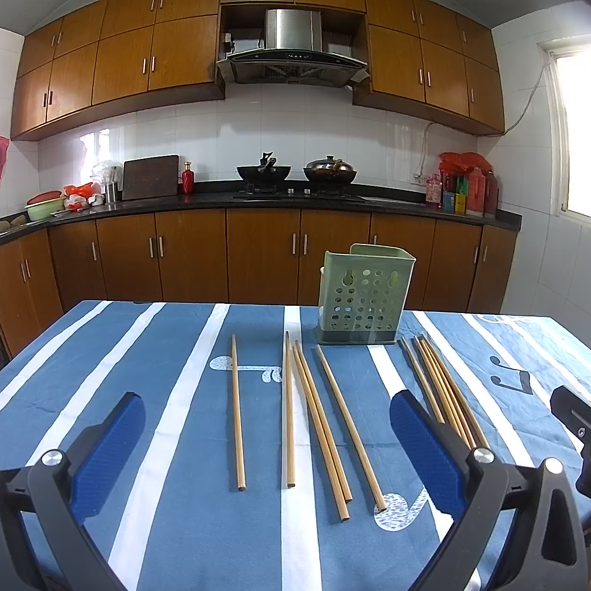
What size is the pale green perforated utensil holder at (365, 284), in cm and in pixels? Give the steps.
True span ≈ 15.9 cm
Edges: (362, 344), (370, 244)
Span in the image = √((370 - 362)² + (344 - 244)²) = 100 px
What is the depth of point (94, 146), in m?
1.726
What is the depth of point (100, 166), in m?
1.727
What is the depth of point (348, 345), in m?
0.455
